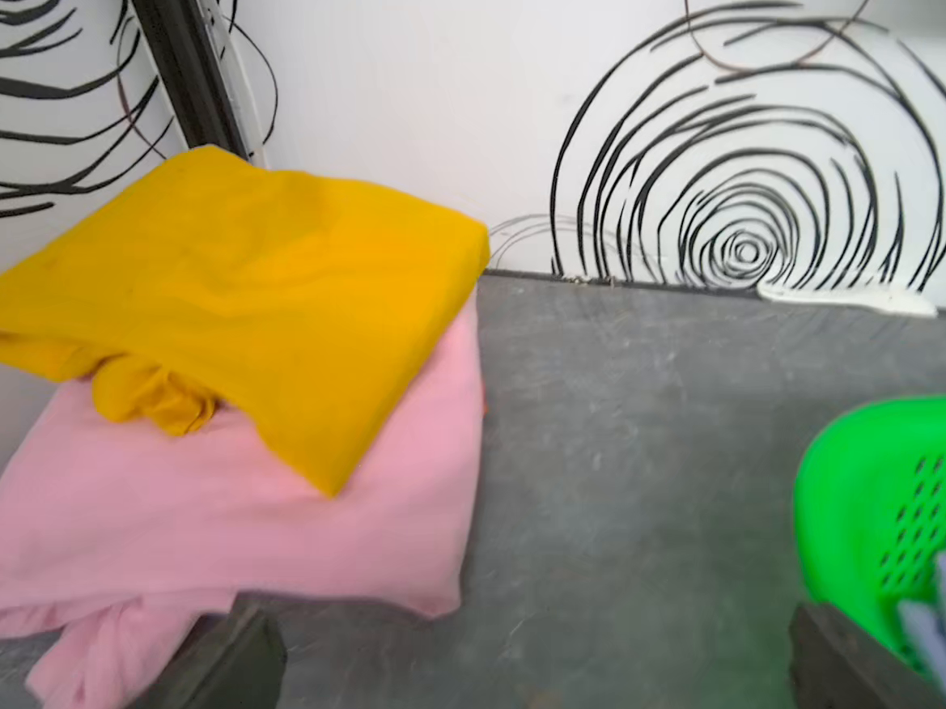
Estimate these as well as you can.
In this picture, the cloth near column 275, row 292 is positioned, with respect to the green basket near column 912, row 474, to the left.
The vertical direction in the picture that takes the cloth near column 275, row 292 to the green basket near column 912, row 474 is down.
